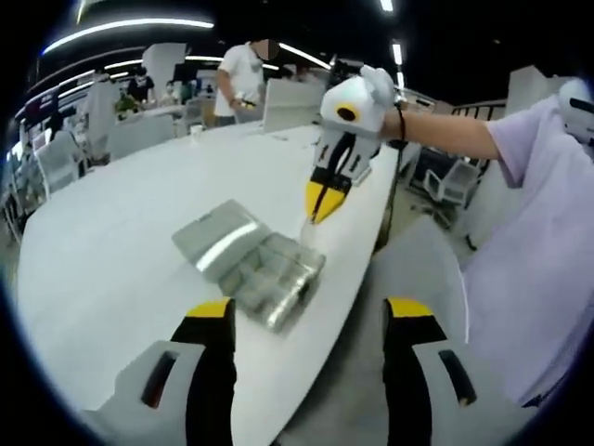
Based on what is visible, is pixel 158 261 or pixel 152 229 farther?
pixel 152 229

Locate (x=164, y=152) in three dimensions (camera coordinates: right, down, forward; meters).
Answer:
(-0.700, -0.316, 0.765)

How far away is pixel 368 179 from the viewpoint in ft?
2.72

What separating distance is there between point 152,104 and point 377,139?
13.607 ft

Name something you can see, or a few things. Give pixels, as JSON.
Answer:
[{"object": "large white rounded table", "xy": [130, 223]}, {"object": "clear plastic compartment box", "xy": [269, 272]}, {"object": "thin clear plastic divider", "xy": [305, 226]}]

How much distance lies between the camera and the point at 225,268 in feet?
0.98

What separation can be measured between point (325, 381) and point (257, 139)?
44.80 inches

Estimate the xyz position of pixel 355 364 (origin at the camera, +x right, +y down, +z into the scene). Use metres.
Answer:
(0.076, 0.223, 0.228)

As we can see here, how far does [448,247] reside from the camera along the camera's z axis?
0.26 meters

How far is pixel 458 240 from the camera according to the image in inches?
74.92

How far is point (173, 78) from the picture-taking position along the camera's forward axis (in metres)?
2.35

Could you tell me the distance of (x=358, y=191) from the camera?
707 millimetres

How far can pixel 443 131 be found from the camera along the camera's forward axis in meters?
0.25

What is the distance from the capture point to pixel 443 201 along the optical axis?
1.88m

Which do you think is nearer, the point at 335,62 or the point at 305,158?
the point at 305,158

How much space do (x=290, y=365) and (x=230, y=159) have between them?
2.538ft

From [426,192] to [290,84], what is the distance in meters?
2.25

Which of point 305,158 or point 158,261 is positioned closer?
point 158,261
